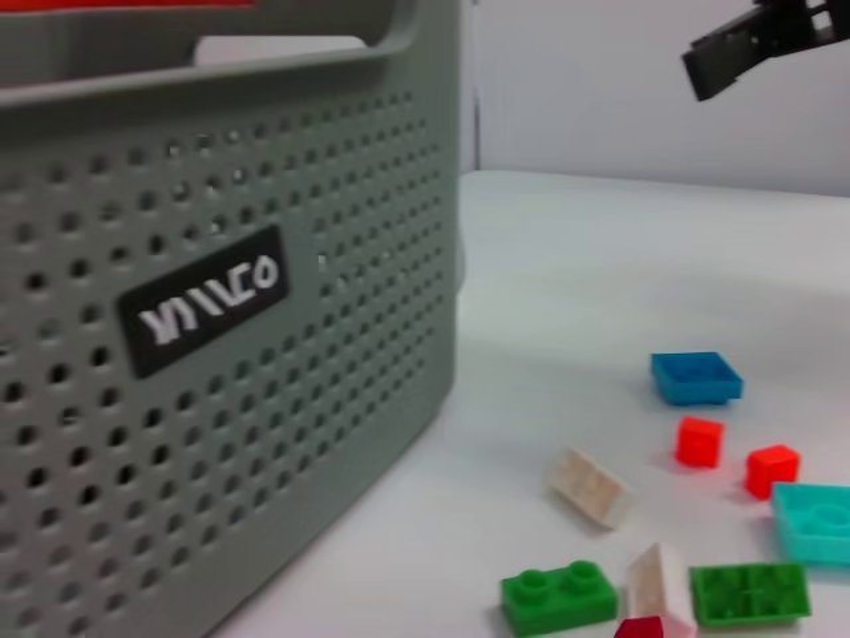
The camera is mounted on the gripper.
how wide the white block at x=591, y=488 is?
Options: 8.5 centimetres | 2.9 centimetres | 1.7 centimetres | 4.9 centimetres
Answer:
1.7 centimetres
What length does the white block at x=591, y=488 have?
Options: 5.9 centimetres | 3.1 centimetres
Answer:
3.1 centimetres
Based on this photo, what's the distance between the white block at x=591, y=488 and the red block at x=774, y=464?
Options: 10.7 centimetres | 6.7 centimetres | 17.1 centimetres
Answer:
6.7 centimetres
